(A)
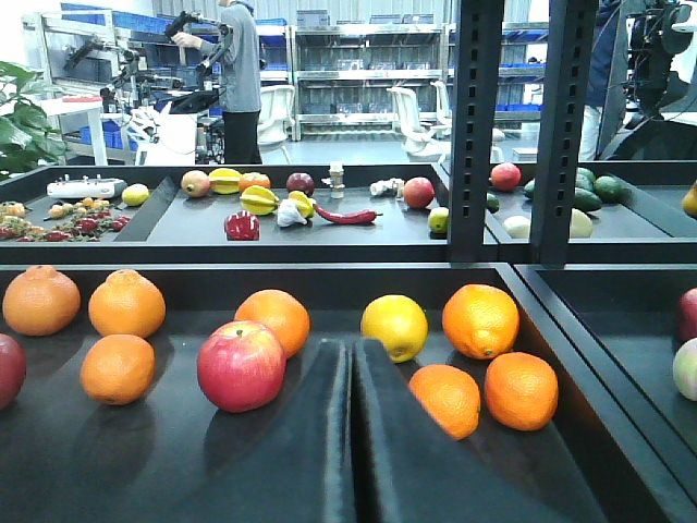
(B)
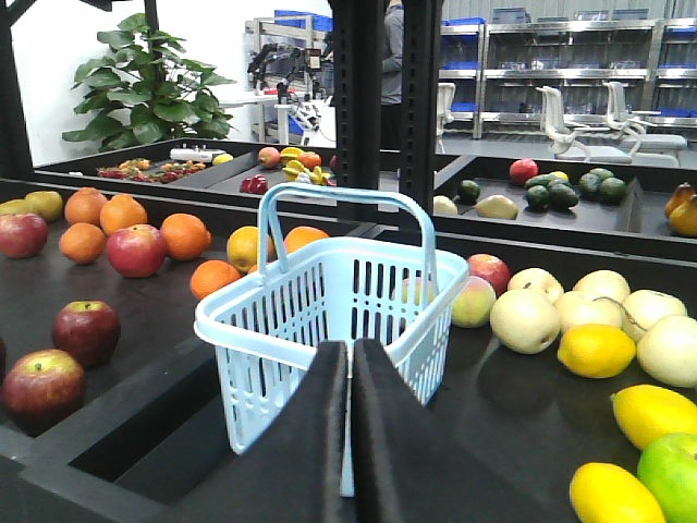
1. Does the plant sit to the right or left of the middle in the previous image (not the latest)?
Left
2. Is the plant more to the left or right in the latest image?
Left
